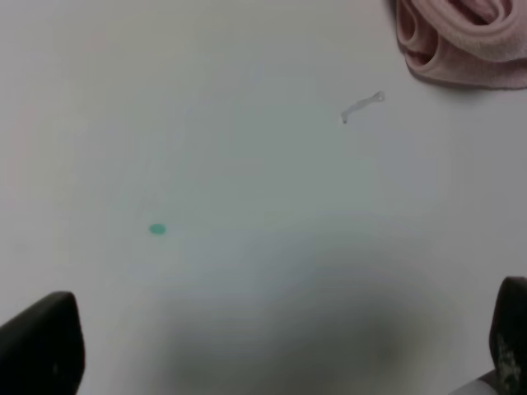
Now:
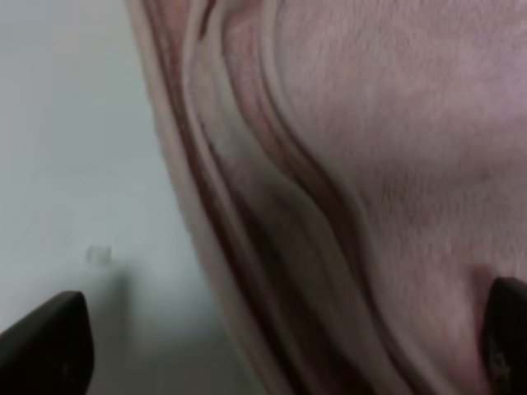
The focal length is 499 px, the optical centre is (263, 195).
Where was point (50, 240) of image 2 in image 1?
out of view
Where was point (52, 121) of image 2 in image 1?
out of view
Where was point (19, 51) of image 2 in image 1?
out of view
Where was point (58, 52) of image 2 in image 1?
out of view
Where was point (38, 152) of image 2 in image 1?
out of view
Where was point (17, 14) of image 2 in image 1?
out of view
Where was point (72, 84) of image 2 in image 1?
out of view
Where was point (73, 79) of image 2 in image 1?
out of view
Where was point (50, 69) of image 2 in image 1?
out of view
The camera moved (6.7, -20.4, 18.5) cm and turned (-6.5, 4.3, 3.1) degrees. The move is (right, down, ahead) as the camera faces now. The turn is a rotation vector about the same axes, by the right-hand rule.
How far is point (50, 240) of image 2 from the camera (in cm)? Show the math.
Match in image 1: out of view, so can't triangulate
Depth: about 13.8 cm
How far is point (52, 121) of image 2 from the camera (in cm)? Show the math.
Match in image 1: out of view, so can't triangulate
Depth: about 14.0 cm
